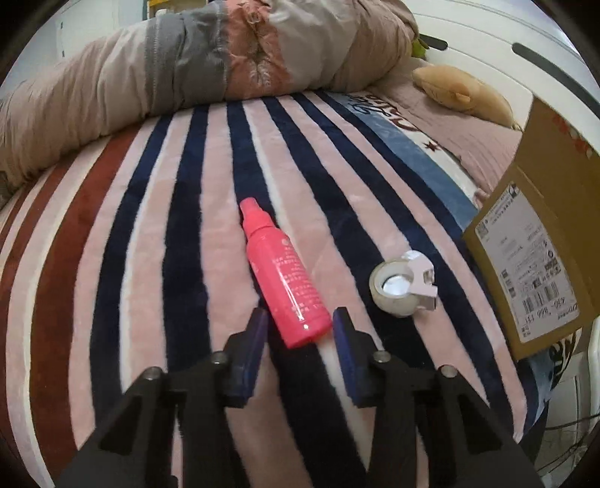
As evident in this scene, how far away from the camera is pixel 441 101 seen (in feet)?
1.034

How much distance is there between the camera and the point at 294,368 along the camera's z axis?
0.419 ft

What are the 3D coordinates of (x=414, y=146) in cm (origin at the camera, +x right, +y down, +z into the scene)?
(19.4, -18.2, 32.2)

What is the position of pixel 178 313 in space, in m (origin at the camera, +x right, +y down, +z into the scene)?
(-0.083, 0.040, 0.138)

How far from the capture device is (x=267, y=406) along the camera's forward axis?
0.112m

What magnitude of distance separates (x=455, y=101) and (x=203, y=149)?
449 mm

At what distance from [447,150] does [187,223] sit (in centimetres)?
42.3

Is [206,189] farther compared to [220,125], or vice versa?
[220,125]

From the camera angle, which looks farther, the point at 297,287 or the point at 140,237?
the point at 140,237

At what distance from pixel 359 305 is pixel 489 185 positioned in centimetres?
29.3

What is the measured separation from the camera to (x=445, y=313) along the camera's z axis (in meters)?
0.156

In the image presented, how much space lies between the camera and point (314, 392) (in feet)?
0.392

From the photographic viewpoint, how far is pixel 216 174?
0.751ft

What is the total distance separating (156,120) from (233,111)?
0.522 feet

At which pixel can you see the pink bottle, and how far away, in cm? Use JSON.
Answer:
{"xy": [283, 279], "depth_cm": 13.7}

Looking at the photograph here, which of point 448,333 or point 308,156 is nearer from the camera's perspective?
point 448,333

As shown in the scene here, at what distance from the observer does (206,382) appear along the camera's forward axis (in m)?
0.062

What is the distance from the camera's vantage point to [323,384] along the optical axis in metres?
0.123
